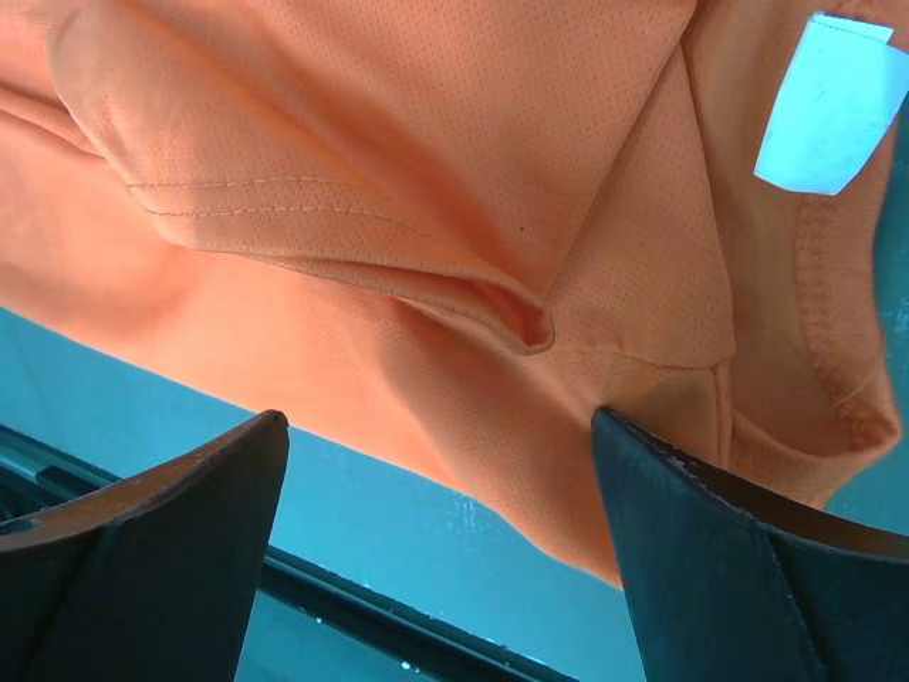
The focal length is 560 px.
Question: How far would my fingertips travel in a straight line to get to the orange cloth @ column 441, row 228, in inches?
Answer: 2.0 inches

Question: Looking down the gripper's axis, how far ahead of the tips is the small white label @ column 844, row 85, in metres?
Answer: 0.012 metres

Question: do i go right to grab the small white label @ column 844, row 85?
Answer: Yes

